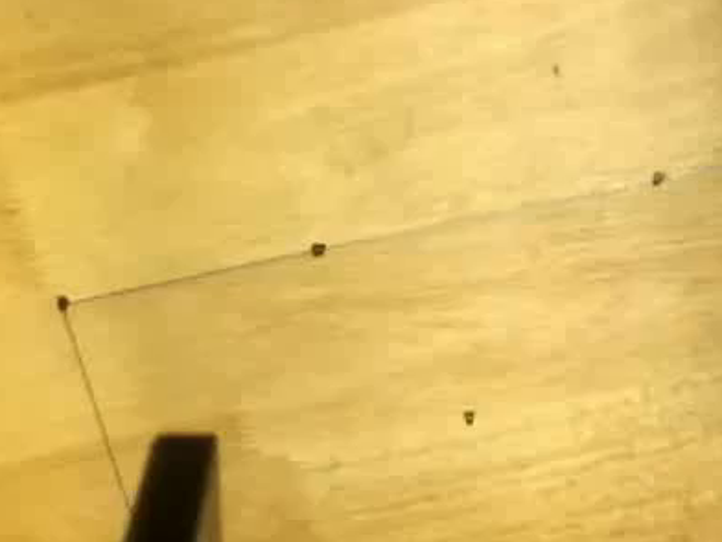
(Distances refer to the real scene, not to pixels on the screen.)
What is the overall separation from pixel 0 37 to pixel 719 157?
0.27 metres

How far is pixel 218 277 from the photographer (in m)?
0.51

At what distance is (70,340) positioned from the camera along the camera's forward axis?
20.58 inches

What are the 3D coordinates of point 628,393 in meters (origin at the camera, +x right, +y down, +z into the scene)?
(0.101, 0.046, 0.508)

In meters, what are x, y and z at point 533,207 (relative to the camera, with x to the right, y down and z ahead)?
(0.063, -0.023, 0.500)

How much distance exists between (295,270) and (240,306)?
2.6 centimetres

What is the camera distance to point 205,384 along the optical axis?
52.0 centimetres

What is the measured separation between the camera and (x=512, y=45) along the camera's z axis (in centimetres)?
49.3

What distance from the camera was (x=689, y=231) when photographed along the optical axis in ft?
1.63

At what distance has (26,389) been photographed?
0.53 meters

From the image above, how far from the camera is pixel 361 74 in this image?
49.8 cm

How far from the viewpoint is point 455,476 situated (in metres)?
0.52

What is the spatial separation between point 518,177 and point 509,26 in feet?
0.17

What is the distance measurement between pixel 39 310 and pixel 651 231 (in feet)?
0.76

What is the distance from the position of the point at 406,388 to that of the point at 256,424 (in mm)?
60

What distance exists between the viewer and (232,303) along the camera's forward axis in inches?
20.25

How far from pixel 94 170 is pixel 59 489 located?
5.01 inches

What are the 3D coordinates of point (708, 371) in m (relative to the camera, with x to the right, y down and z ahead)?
(0.129, 0.038, 0.504)
